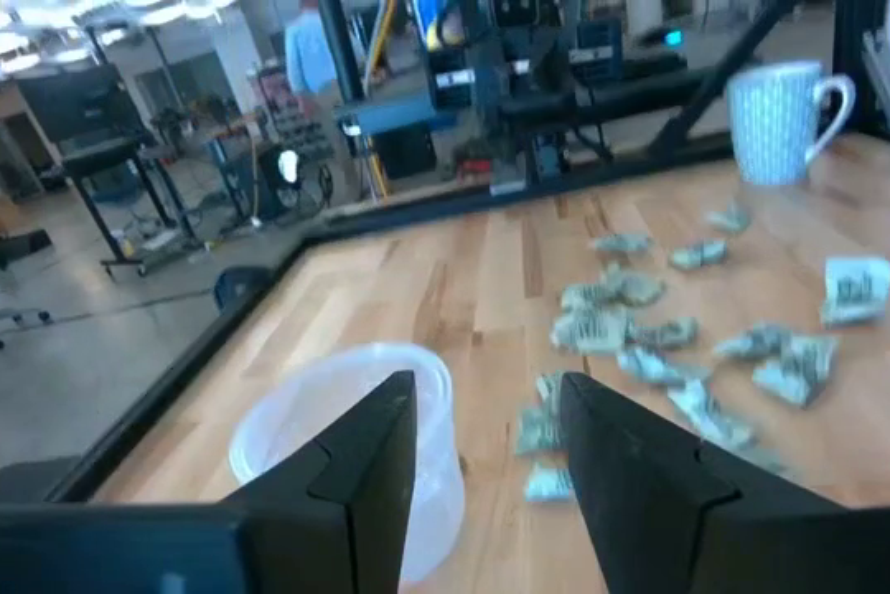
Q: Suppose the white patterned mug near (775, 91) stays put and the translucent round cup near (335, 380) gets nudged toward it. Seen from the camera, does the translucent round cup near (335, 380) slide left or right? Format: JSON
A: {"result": "right"}
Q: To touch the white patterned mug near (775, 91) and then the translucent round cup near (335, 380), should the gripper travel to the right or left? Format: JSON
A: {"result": "left"}
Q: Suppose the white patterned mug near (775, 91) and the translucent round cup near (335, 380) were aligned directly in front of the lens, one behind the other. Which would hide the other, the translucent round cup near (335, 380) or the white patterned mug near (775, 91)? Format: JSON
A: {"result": "the translucent round cup"}
